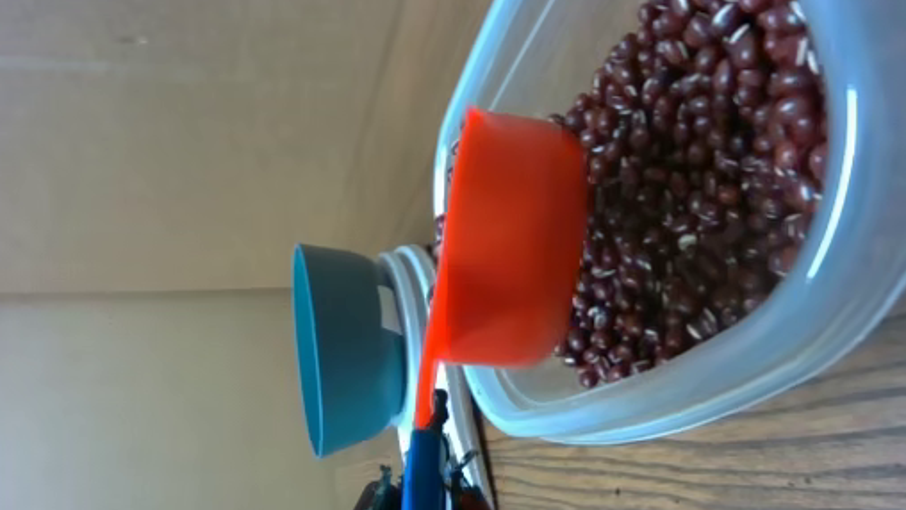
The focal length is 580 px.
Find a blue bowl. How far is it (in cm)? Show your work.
Position in the image: (350, 341)
Edges: (341, 250), (358, 442)
Size in the image = sqrt((358 - 341)^2 + (442 - 250)^2) = 193 px
Actual size ≈ 13.9 cm
Distance from the camera = focal length * actual size / size in the image = 580 * 13.9 / 193 = 41.8 cm
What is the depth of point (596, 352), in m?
0.18
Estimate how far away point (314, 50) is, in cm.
55.2
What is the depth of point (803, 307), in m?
0.08
